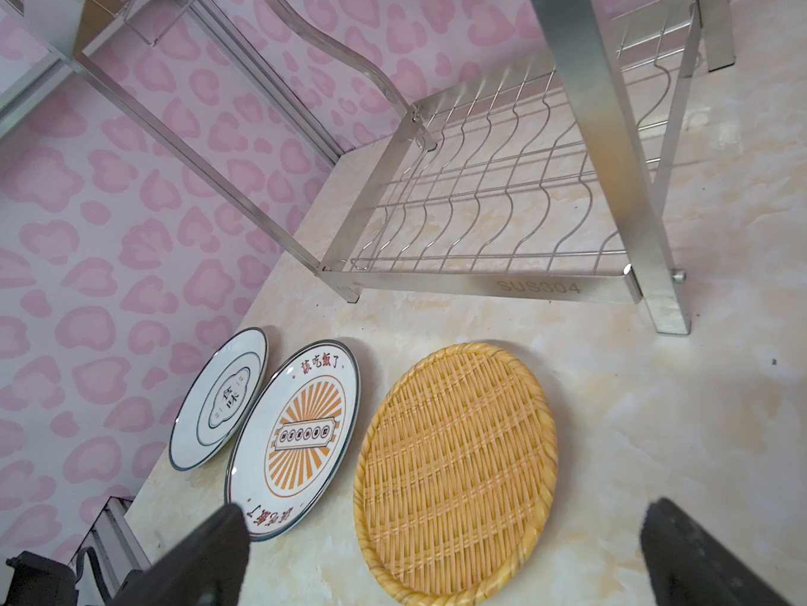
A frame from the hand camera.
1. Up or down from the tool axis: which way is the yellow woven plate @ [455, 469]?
down
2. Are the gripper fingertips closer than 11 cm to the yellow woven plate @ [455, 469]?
no
